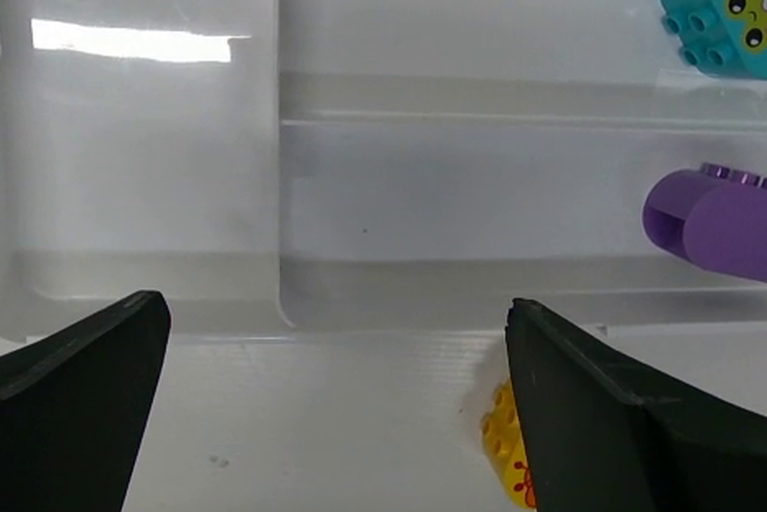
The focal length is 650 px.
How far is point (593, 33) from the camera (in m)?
0.269
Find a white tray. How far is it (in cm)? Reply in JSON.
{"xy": [491, 99], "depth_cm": 27.1}
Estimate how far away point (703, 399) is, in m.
0.088
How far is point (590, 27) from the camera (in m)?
0.268
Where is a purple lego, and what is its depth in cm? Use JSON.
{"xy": [731, 223], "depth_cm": 26.5}
